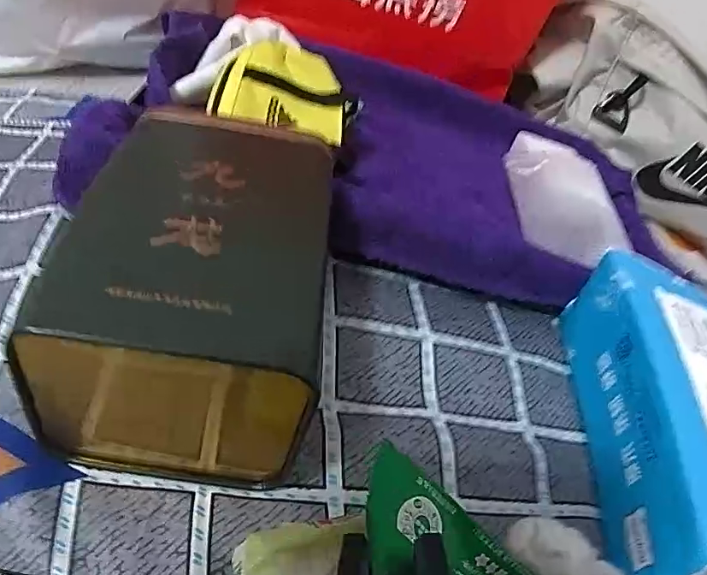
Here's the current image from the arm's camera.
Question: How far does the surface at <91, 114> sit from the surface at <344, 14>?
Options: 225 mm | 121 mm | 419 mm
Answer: 225 mm

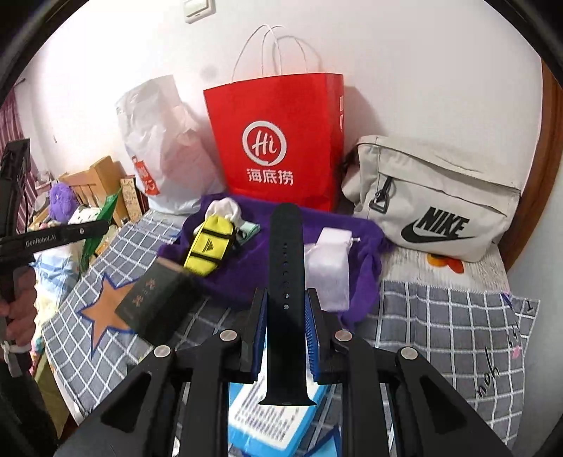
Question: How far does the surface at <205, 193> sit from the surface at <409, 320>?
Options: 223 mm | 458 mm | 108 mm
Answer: 458 mm

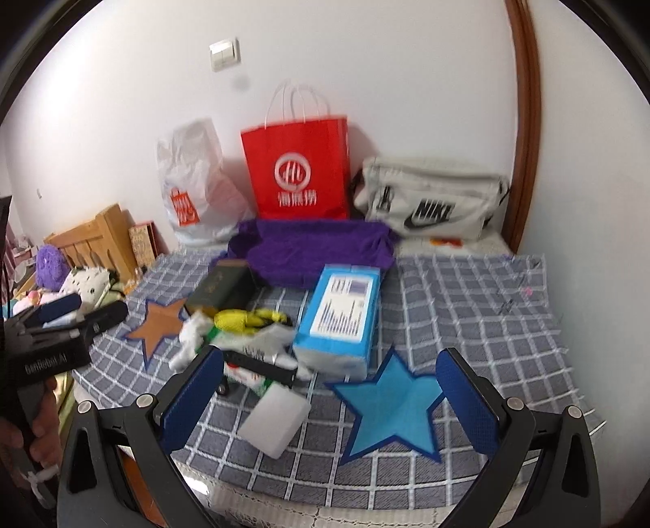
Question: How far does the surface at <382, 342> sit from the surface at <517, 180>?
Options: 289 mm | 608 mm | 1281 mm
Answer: 608 mm

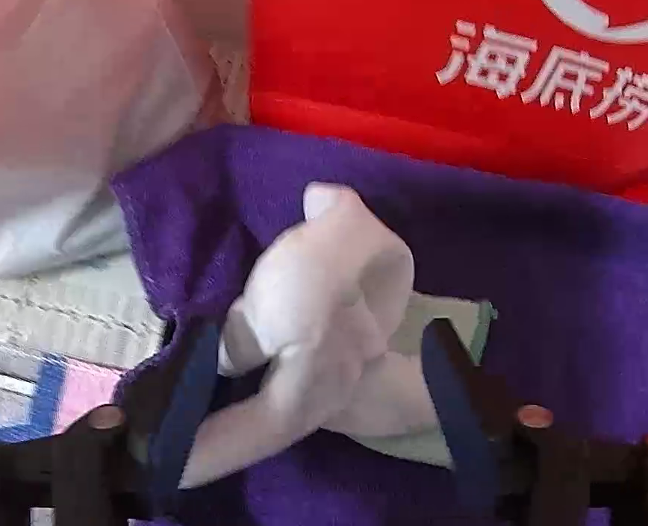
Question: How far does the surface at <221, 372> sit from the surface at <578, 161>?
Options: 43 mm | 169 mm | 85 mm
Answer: 169 mm

